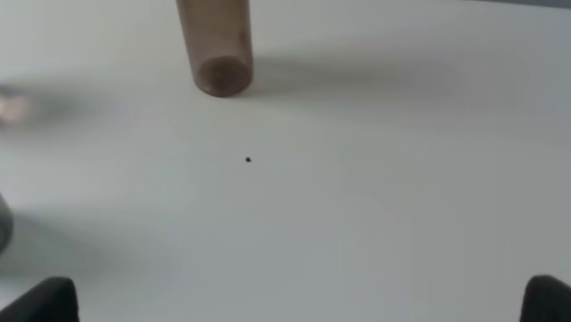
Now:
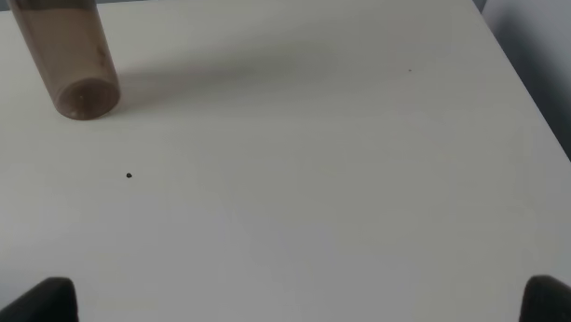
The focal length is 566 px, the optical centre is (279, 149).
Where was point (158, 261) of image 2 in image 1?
[260, 249]
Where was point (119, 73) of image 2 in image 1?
[256, 56]
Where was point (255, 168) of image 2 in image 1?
[367, 177]
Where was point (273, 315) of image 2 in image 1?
out of view
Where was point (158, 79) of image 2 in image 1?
[289, 68]
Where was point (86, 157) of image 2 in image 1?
[210, 131]
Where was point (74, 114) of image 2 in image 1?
[207, 88]
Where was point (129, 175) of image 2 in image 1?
[247, 159]
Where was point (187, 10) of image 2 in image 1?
[329, 2]
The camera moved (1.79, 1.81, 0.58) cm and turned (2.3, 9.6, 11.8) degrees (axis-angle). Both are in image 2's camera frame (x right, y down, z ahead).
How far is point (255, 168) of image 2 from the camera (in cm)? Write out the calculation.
In image 1: (367, 177)
Lens distortion: small
Without the rotation = (367, 177) rotated by (-2.3, -9.6, -11.8) degrees = (278, 190)
Parallax in x = 278 - 255 = 23 px
Pixels from centre = 278 - 279 = -1 px
Depth = (focal length * move right - pixels from centre * move ahead) / parallax = (566 * 1.79 - (-1) * 0.58) / 23 = (1013.14 - (-0.58)) / 23 = 1013.72 / 23 = 44.1 cm
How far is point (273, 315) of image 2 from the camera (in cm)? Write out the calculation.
In image 1: out of view, so can't triangulate
Depth: about 34.7 cm
